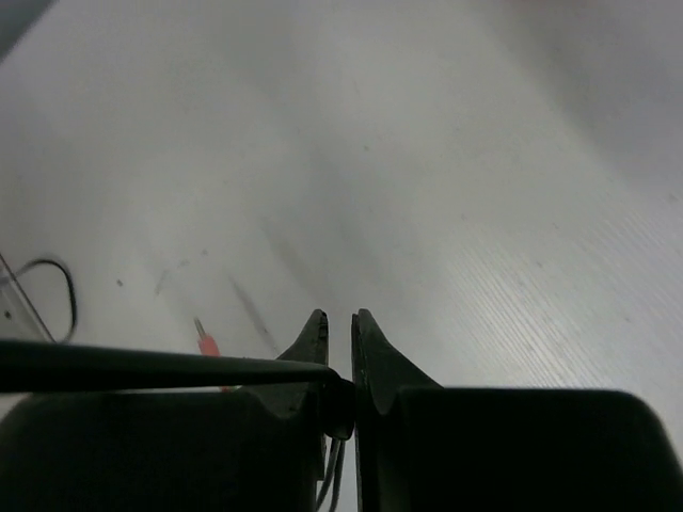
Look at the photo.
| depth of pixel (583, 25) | 28 cm |
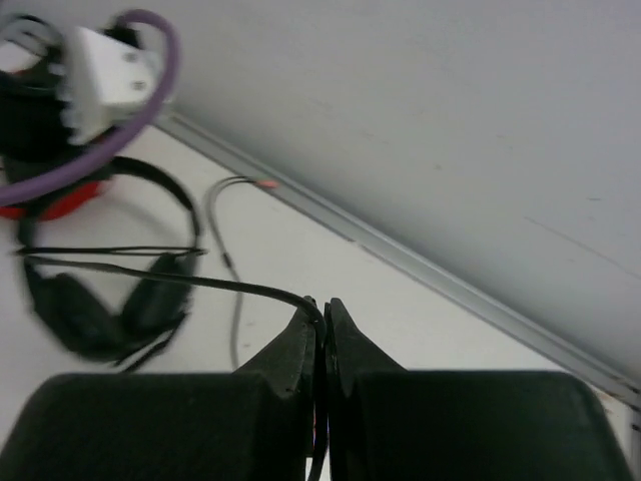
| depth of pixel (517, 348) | 58 cm |
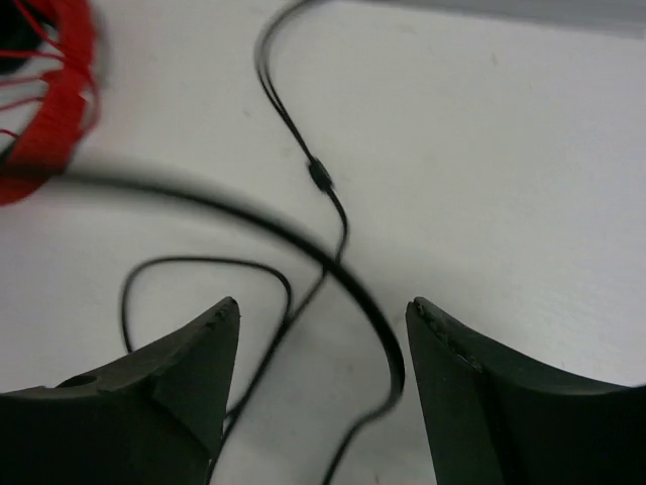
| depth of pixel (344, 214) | 22 cm |
